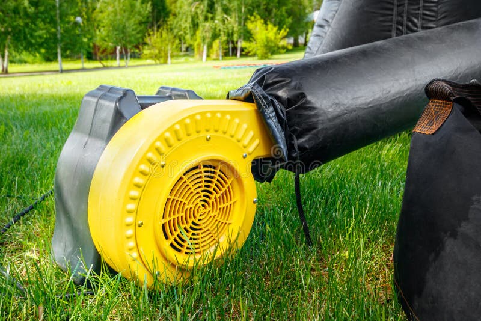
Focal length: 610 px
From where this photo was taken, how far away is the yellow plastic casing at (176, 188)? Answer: 125 centimetres
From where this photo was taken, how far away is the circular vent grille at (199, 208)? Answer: 125 centimetres
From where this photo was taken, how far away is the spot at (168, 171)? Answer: 124 centimetres
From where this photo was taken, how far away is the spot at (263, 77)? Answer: 127 centimetres
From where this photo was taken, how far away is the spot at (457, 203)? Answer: 122 centimetres
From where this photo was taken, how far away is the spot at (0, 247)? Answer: 129 centimetres
